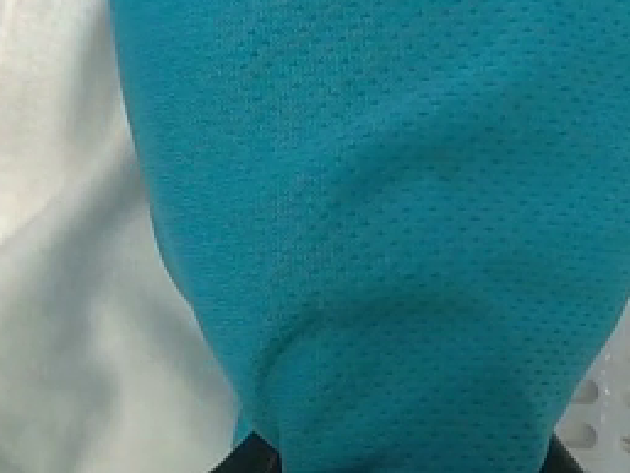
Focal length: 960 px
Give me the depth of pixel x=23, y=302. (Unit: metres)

0.172

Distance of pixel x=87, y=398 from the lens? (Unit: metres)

0.175

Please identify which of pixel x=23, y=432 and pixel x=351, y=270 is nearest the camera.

pixel x=351, y=270

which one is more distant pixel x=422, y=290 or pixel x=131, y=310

pixel x=131, y=310

